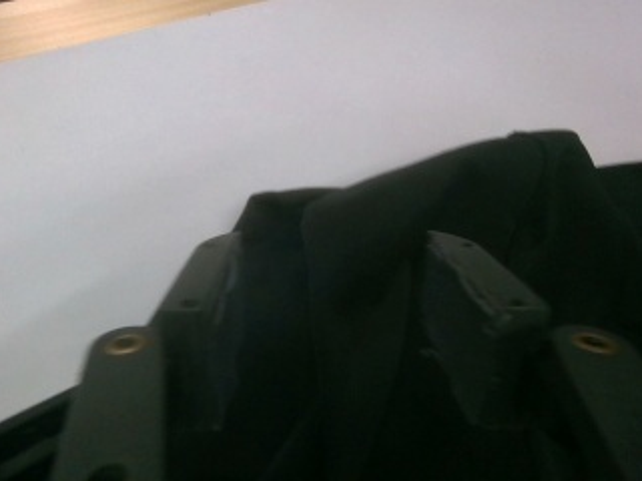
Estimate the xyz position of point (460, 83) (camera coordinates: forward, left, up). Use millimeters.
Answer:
(277, -86, 98)

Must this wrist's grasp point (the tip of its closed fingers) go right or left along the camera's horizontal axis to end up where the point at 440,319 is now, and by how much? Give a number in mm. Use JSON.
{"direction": "right", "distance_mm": 23}

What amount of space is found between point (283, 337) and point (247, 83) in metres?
0.15

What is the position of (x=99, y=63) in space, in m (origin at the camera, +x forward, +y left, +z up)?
(0.228, 0.121, 0.097)

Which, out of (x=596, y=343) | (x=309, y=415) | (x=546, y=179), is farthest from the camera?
(x=546, y=179)

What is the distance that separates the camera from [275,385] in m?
0.14

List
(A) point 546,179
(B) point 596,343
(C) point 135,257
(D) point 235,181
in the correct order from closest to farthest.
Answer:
(B) point 596,343 → (C) point 135,257 → (D) point 235,181 → (A) point 546,179

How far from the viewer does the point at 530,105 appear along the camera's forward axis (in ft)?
0.91

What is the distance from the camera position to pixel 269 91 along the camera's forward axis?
0.24 metres

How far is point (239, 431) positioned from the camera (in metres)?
0.12

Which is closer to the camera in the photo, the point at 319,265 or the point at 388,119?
the point at 319,265

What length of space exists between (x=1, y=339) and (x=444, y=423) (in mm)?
150

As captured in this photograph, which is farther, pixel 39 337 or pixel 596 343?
pixel 39 337

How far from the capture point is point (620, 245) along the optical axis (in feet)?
0.69

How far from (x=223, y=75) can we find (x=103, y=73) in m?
0.06

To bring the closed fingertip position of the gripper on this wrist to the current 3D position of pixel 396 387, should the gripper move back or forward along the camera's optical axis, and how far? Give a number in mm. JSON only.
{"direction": "forward", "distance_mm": 35}

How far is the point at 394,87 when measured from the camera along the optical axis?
263 mm

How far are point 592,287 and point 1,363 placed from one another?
23.3cm

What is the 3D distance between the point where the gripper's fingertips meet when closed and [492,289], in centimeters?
4.6

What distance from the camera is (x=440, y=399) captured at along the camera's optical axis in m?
0.15

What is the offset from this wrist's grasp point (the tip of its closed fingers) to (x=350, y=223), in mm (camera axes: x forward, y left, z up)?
(74, -10, 15)

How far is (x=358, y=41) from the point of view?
0.28m

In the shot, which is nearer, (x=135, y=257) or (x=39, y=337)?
(x=39, y=337)

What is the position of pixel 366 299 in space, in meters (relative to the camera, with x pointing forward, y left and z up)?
(0.171, -0.017, -0.023)

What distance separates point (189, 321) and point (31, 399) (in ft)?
0.33

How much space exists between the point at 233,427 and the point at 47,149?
152mm

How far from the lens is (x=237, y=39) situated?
26.2 centimetres
